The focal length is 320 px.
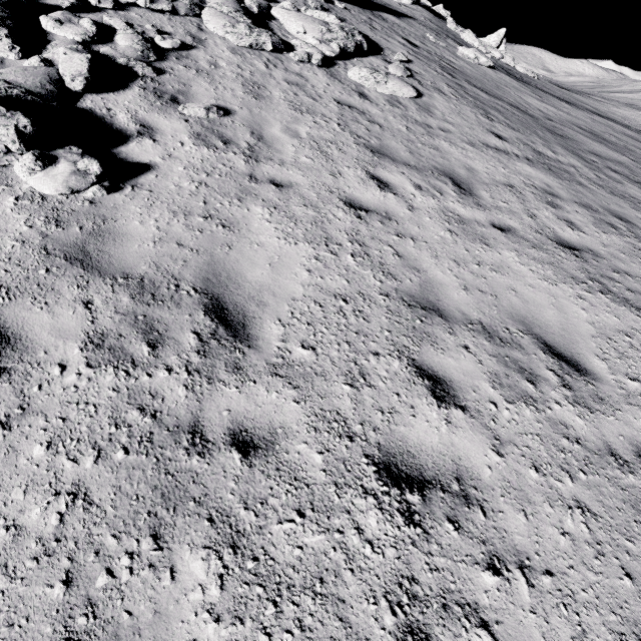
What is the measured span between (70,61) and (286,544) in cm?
780

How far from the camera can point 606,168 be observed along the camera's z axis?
1001cm

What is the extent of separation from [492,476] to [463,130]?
9.26m

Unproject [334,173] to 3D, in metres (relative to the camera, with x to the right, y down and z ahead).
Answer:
(0.25, -2.68, 5.86)

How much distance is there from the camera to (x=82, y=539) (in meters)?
2.12

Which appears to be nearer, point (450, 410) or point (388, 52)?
point (450, 410)

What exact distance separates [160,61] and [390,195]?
5.59 meters

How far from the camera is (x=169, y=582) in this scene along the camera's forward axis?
2.09 meters

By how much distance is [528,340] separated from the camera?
4160 mm

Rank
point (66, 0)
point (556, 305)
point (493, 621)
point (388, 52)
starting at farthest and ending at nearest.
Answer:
point (388, 52)
point (66, 0)
point (556, 305)
point (493, 621)

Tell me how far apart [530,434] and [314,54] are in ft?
33.8

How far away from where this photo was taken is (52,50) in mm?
5719

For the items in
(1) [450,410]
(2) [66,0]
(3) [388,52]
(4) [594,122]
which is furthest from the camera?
(4) [594,122]

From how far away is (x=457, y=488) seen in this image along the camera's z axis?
2.77m

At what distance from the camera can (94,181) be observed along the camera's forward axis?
13.6 ft

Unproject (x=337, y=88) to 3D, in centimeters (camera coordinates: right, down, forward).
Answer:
(43, -600, 829)

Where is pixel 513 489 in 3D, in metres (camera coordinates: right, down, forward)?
(1.71, 1.50, 2.85)

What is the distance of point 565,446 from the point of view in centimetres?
326

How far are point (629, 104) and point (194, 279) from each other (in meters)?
48.3

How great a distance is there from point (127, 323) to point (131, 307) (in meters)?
0.19

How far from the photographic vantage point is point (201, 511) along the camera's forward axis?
92.8 inches

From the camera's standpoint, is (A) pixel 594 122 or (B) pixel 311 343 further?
(A) pixel 594 122

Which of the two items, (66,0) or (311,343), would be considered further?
(66,0)
